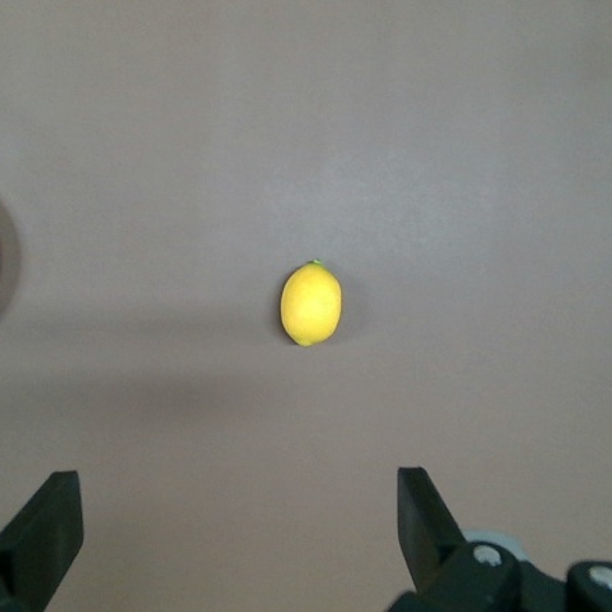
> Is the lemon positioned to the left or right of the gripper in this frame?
Right.
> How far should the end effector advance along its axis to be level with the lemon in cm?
Approx. 39.6 cm.
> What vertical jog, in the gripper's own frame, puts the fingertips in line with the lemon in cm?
Up: 0.1 cm.
